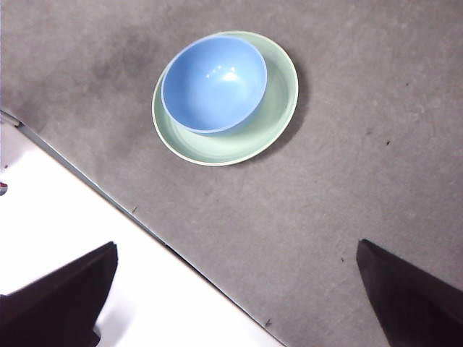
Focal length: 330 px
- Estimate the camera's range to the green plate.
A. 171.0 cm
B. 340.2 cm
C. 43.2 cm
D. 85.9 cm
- C
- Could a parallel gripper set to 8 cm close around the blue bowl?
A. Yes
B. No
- B
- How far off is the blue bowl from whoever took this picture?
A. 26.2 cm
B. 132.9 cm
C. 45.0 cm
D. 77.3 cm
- C
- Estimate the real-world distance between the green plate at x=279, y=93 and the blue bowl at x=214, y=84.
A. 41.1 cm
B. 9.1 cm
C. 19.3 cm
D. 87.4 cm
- B
